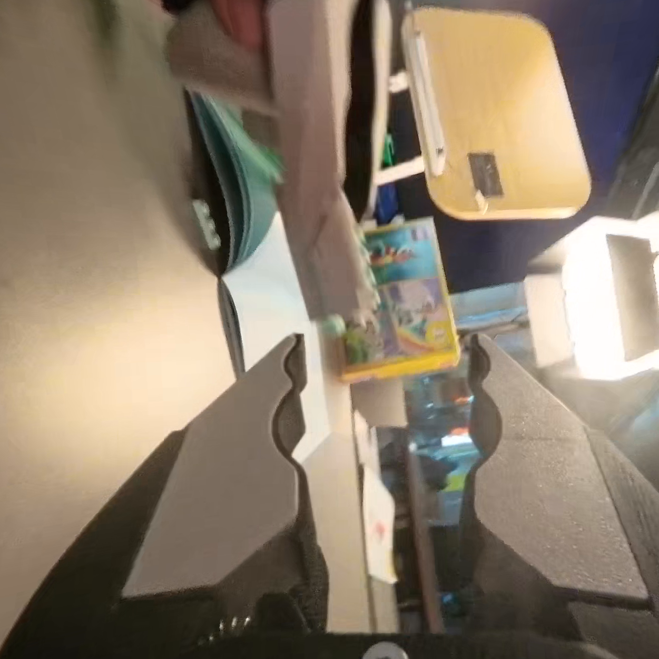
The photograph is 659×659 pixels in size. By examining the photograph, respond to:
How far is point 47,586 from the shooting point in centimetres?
6.6

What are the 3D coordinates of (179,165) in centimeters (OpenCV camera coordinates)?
(-6.9, -7.8, 23.3)

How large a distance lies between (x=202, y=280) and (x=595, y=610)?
211 millimetres

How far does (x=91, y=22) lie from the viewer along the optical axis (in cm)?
19.0

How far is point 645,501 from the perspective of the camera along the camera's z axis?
0.212ft

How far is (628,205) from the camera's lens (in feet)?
5.968

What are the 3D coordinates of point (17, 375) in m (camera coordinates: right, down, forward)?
(-0.077, 0.013, 0.121)

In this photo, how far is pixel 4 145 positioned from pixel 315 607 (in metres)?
0.241

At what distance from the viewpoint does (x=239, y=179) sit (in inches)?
9.74

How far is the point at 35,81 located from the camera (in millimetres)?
154

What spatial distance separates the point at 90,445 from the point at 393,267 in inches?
17.51

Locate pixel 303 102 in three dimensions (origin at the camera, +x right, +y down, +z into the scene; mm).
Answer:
(-5, -62, 129)

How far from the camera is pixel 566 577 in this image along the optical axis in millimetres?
55

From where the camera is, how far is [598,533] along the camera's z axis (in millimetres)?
61

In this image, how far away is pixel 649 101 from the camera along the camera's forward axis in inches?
58.12
